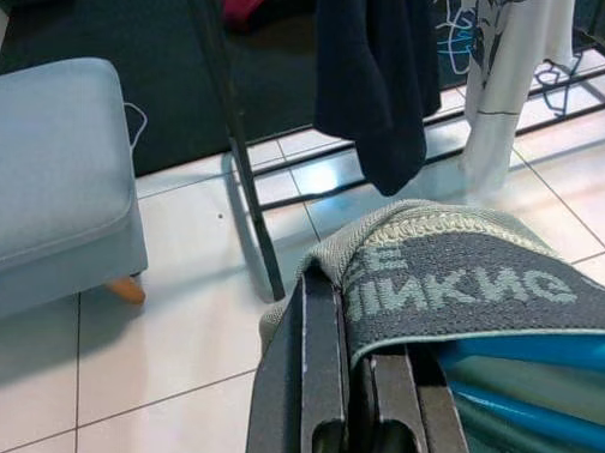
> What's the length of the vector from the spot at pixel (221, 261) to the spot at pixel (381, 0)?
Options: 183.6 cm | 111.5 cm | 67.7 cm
67.7 cm
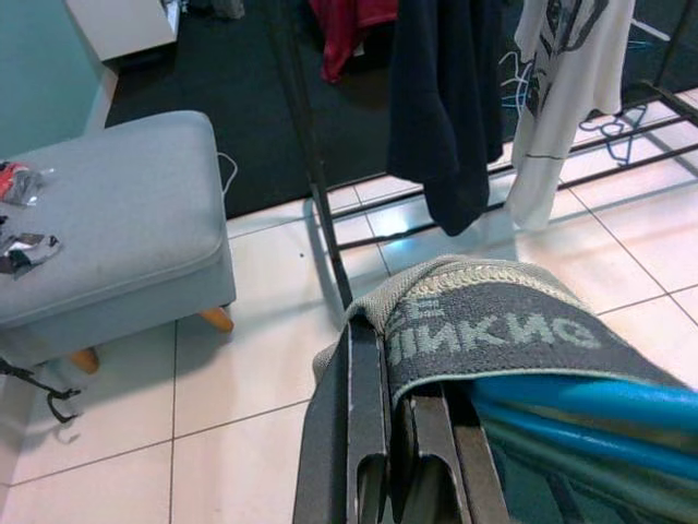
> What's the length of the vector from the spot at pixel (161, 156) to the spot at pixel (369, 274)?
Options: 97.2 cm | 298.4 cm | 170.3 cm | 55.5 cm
55.5 cm
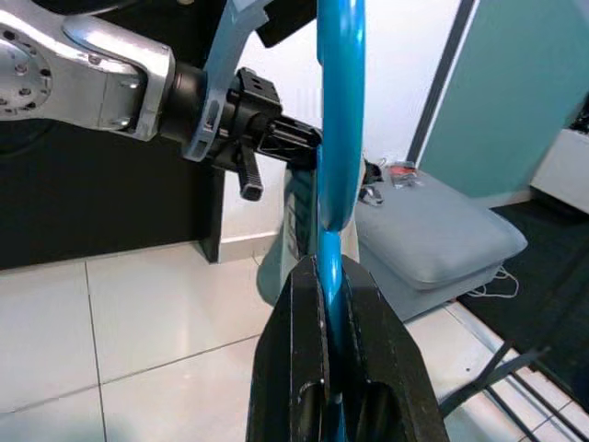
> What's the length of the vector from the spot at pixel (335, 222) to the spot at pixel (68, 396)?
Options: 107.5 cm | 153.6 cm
107.5 cm
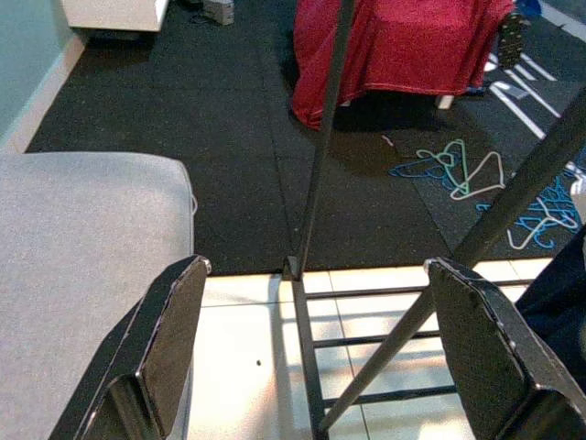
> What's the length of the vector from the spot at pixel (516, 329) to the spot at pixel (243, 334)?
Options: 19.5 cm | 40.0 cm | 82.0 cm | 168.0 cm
82.0 cm
